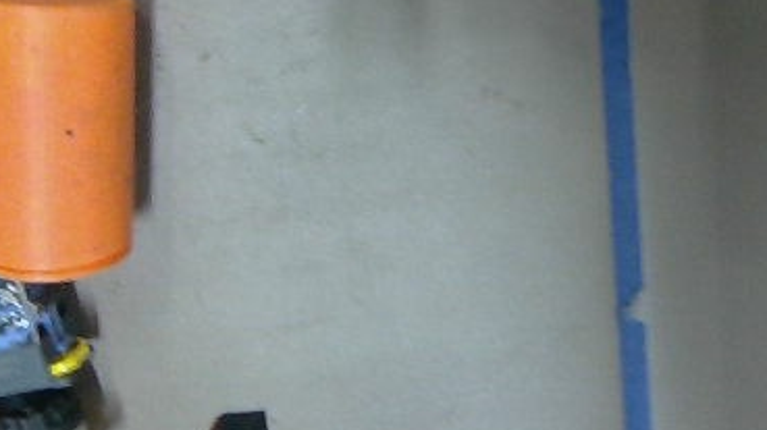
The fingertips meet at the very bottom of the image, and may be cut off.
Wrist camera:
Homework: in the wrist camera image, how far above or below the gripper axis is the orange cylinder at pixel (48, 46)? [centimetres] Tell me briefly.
Jog 5.5 centimeters up.
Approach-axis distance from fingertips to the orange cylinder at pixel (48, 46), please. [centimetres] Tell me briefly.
Approx. 10.8 centimeters.
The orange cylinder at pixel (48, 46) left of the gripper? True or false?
True.
